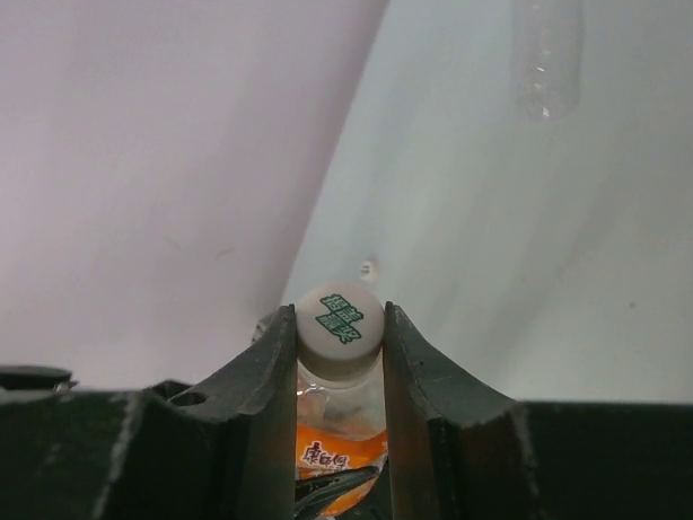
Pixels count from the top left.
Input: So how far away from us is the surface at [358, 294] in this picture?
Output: 14.2 centimeters.
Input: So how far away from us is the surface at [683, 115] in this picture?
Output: 36.4 centimeters.
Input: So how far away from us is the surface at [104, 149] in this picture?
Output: 69.2 centimeters.
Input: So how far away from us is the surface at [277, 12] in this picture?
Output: 76.5 centimeters.
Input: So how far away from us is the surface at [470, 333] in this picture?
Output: 48.6 centimeters.
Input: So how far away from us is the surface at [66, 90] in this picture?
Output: 64.6 centimeters.
